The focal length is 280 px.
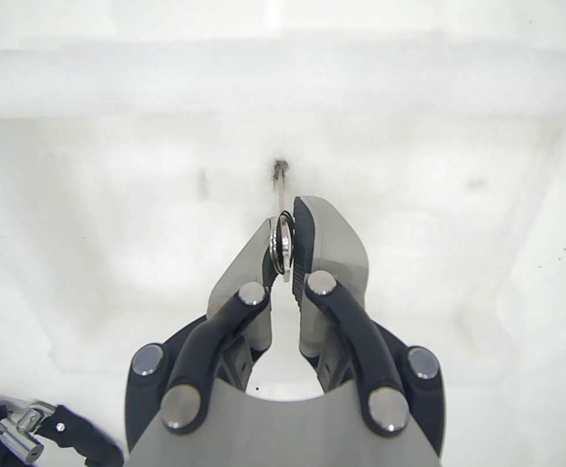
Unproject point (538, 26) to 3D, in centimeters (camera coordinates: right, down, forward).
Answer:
(11.7, -9.5, 10.5)

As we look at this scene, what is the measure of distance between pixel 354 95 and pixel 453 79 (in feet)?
0.16

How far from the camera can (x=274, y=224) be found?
0.365 feet

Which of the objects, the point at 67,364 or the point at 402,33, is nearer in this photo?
the point at 402,33

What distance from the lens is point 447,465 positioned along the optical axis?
0.924ft

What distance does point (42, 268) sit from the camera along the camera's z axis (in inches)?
7.44

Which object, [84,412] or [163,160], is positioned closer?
[163,160]

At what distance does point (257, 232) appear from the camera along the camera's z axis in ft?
0.37

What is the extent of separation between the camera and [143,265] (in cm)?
18.4

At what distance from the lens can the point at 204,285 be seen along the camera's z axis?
0.614 ft

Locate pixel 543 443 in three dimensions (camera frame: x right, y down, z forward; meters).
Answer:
(0.280, 0.227, 0.264)

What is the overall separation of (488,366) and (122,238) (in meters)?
0.29

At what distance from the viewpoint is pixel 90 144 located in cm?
14.9

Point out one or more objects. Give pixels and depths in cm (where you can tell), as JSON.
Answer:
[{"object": "white foam tray", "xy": [340, 92], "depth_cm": 12.1}, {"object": "key", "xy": [280, 192]}]

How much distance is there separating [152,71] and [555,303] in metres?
0.29

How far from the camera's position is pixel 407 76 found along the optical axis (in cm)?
11.8

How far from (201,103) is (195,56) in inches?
0.82

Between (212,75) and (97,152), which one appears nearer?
(212,75)
